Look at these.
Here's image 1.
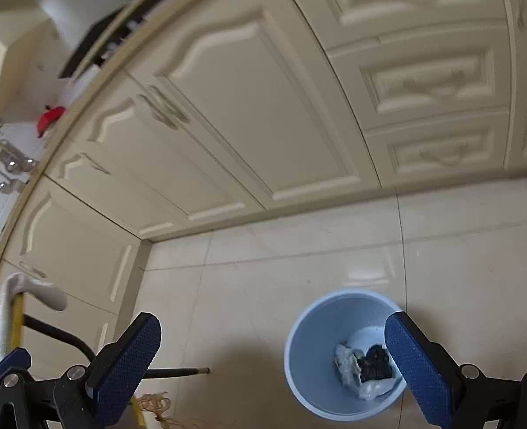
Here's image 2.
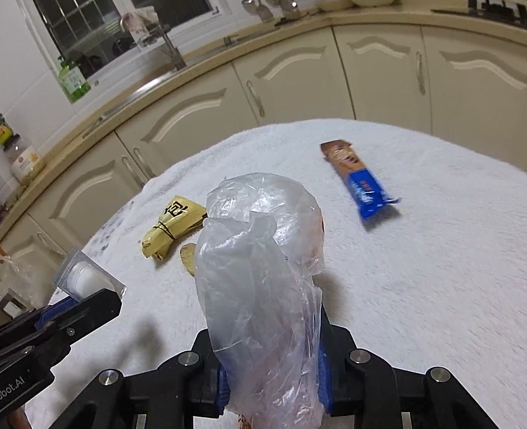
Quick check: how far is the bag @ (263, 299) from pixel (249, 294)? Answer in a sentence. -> The direct distance between the bag @ (263, 299) and pixel (249, 294) works out to 5 mm.
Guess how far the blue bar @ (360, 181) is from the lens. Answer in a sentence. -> The estimated depth of the blue bar @ (360, 181) from the camera is 195 mm.
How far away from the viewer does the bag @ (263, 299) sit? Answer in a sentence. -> Measured from the camera, the bag @ (263, 299) is 86 mm away.
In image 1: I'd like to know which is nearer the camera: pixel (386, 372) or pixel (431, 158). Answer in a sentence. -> For pixel (386, 372) versus pixel (431, 158), closer to the camera is pixel (386, 372).
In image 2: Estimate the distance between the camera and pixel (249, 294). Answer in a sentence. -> Pixel (249, 294) sits 85 mm from the camera.
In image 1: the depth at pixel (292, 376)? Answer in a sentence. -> The scene depth at pixel (292, 376) is 439 mm.
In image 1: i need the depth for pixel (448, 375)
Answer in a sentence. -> The image puts pixel (448, 375) at a depth of 57 mm.
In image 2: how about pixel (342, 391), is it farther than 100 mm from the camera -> No
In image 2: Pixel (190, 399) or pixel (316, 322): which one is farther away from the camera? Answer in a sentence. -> Of the two, pixel (190, 399) and pixel (316, 322), the farther is pixel (316, 322).
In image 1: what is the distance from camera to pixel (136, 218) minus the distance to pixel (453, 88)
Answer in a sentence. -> The camera's distance to pixel (136, 218) is greater than its distance to pixel (453, 88) by 705 mm.
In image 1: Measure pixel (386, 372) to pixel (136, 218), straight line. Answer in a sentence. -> Taking depth into account, pixel (386, 372) and pixel (136, 218) are 1115 mm apart.
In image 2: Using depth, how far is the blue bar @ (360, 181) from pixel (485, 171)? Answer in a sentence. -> In the real scene, the blue bar @ (360, 181) and pixel (485, 171) are separated by 113 mm, point to point.
